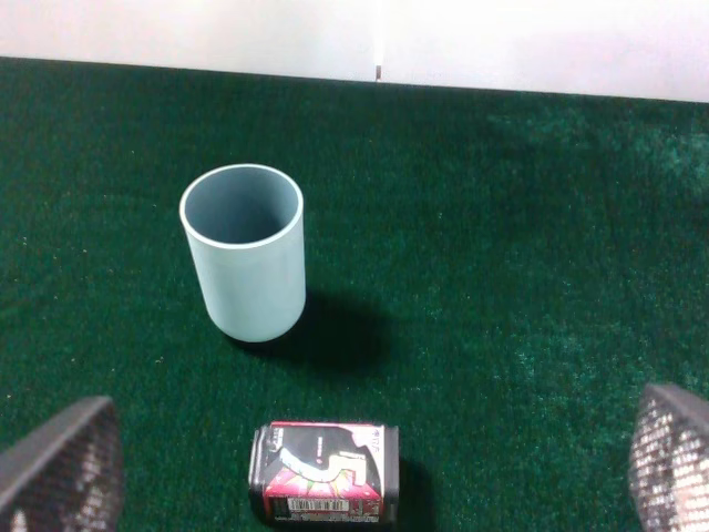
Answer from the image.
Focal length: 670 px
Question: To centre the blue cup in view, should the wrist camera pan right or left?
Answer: left

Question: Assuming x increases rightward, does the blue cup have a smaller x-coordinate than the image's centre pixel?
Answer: yes

